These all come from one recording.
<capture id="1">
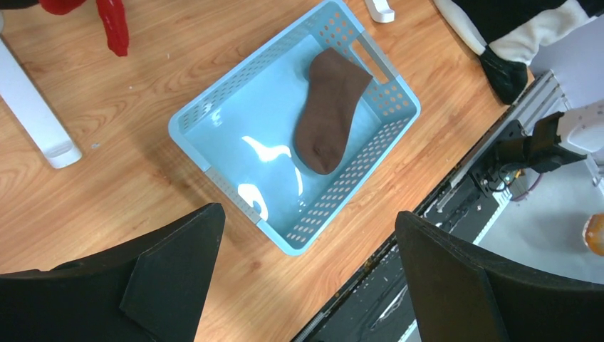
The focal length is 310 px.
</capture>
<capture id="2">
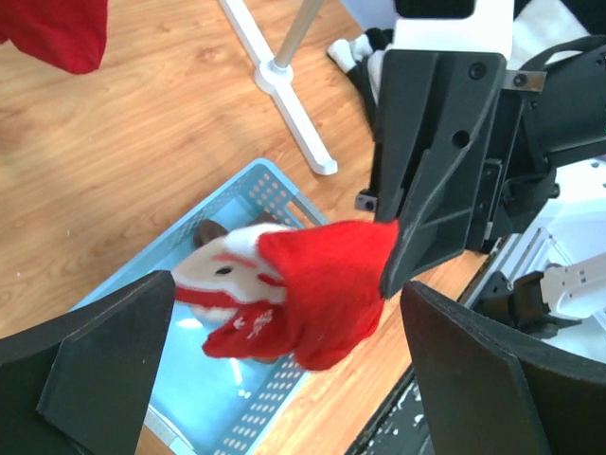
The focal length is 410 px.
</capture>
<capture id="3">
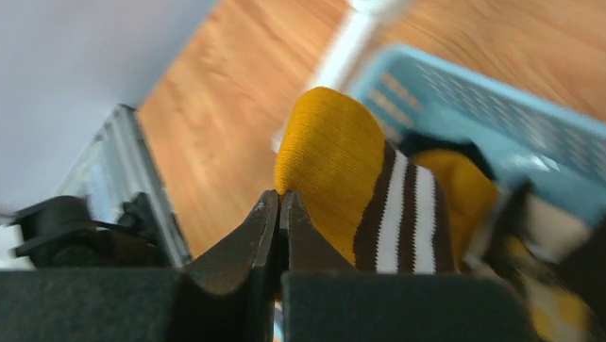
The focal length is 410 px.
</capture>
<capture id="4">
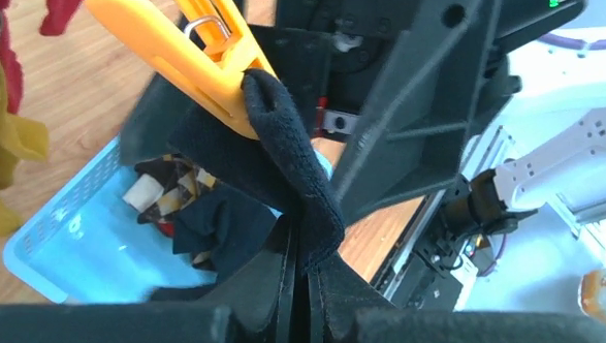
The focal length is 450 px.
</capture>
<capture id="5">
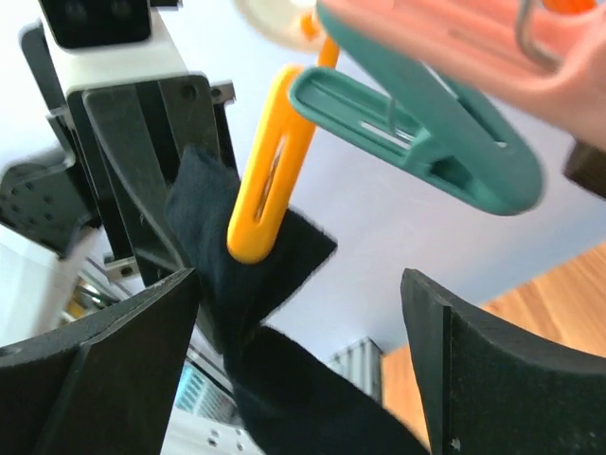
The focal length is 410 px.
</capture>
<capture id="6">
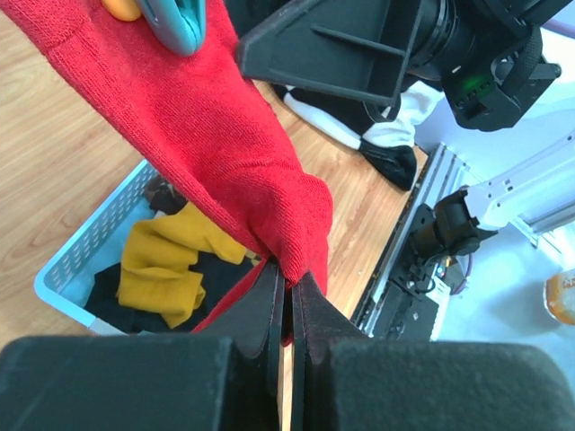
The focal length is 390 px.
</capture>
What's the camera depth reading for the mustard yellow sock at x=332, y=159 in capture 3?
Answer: Around 15.8 centimeters.
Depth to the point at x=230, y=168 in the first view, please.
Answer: I'd say 41.8 centimeters.
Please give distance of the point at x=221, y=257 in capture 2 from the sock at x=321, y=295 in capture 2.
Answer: My estimate is 3.9 centimeters.
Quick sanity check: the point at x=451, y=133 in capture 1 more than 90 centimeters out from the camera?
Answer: no
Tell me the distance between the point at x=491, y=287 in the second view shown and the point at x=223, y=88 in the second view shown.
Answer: Just about 56.0 centimeters.
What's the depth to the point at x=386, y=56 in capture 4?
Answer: 19.1 centimeters from the camera.
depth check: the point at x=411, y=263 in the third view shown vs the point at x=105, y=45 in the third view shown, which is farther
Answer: Farther: the point at x=105, y=45 in the third view shown
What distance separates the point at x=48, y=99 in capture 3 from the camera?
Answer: Its depth is about 63.2 centimeters.
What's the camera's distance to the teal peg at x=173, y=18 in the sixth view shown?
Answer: 12.3 centimeters.
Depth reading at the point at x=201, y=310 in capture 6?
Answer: Roughly 44.8 centimeters.
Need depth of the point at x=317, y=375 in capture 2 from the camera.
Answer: Roughly 52.4 centimeters.
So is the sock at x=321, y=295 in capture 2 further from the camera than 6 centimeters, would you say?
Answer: yes
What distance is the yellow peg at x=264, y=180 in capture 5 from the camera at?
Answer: Roughly 11.4 centimeters.
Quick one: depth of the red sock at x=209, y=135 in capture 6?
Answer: It's about 13.5 centimeters away.
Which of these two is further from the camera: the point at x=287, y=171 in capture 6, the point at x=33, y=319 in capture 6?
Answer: The point at x=33, y=319 in capture 6, I'd say.
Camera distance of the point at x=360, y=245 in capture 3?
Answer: Close to 16.1 centimeters.
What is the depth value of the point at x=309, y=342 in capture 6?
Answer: It's about 7.2 centimeters away.
